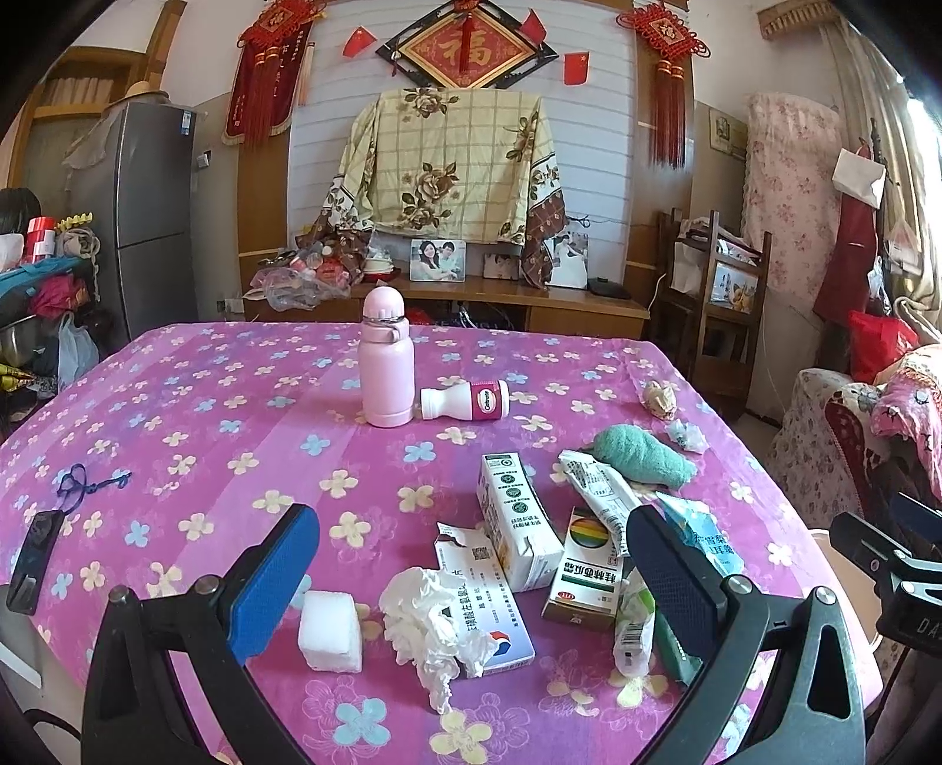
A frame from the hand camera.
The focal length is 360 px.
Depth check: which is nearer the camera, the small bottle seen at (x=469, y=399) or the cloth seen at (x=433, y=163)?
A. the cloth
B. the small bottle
B

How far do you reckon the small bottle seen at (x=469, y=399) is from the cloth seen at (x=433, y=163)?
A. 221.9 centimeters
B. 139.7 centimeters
B

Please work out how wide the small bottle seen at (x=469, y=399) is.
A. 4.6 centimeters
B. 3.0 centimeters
A

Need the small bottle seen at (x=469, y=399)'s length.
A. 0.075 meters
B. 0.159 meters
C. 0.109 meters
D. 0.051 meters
C

